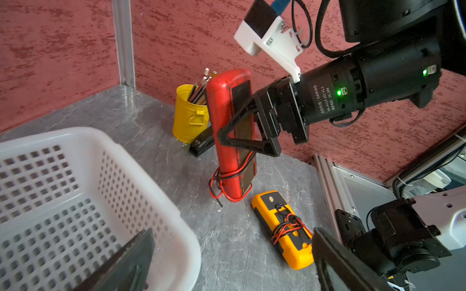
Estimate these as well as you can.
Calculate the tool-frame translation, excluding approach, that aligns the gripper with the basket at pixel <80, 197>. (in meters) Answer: Move the gripper 0.248m left and 0.106m down.
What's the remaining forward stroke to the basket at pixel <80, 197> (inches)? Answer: About 5.5in, forward only.
